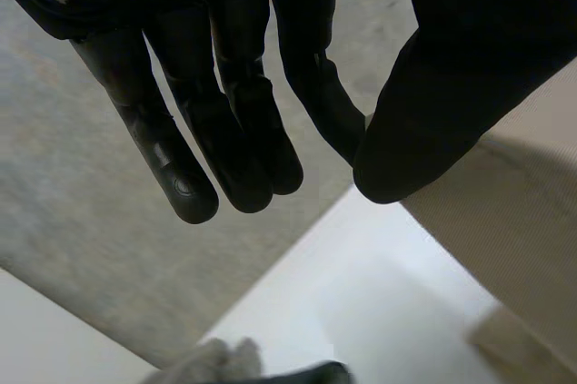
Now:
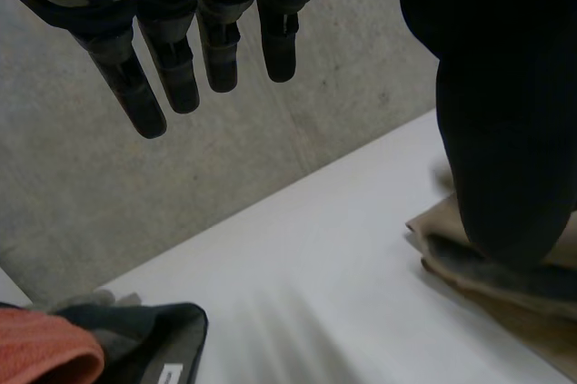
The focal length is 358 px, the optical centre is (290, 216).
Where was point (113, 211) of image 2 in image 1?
[196, 253]
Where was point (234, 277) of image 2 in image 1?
[359, 300]
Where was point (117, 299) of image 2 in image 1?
[232, 348]
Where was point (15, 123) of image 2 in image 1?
[76, 194]
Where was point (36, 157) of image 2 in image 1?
[107, 222]
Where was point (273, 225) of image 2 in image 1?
[378, 219]
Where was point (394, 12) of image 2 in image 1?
out of view
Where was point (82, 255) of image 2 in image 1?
[181, 305]
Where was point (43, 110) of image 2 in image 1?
[96, 172]
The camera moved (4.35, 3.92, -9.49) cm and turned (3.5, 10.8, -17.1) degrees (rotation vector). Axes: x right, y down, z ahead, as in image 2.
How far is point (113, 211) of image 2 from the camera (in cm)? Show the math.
In image 1: (196, 253)
Lens distortion: small
With the camera's turn undone = (196, 253) rotated by (-3.5, -10.8, 17.1) degrees = (108, 236)
Shift in y = 236 - 211 = 25 px
Pixels from centre = 236 - 216 = 20 px
Depth = (focal length · move down - pixels from centre · move ahead) / shift = (358 · 3.92 - 20 · (-9.49)) / 25 = (1403.36 - (-189.8)) / 25 = 1593.16 / 25 = 63.7 cm
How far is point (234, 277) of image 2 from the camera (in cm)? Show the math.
In image 1: (359, 300)
Lens distortion: small
With the camera's turn undone = (359, 300) rotated by (-3.5, -10.8, 17.1) degrees = (261, 329)
Shift in y = 329 - 277 = 52 px
Pixels from centre = 329 - 216 = 113 px
Depth = (focal length · move down - pixels from centre · move ahead) / shift = (358 · 3.92 - 113 · (-9.49)) / 52 = (1403.36 - (-1072.37)) / 52 = 2475.73 / 52 = 47.6 cm
